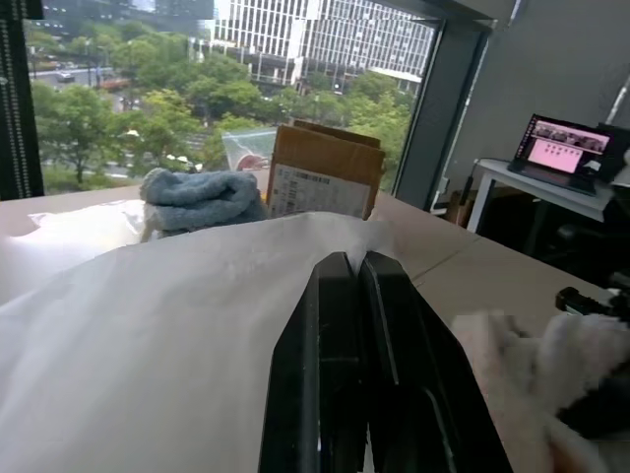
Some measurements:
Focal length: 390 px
- In terms of depth, which comes first from the camera: the spot at (327, 182) or the spot at (267, 306)?
A. the spot at (267, 306)
B. the spot at (327, 182)
- A
- I'm trying to figure out how much farther back the spot at (226, 363) is than the spot at (352, 319). Any idea?
A. 1 cm
B. 2 cm
C. 10 cm
D. 5 cm
- B
- Can you tell how far the spot at (186, 204) is from the camera?
A. 61 cm
B. 95 cm
C. 149 cm
D. 39 cm
- D
- does the spot at (345, 175) sit closer to the lens than the spot at (286, 357) does
A. No
B. Yes
- A
- Estimate, in the real 3D scene, the distance from the spot at (345, 175) to the spot at (286, 357).
A. 34 cm
B. 16 cm
C. 4 cm
D. 8 cm
- A
- What's the straight distance from the spot at (352, 319) over to the spot at (186, 204)?
A. 35 cm
B. 21 cm
- A
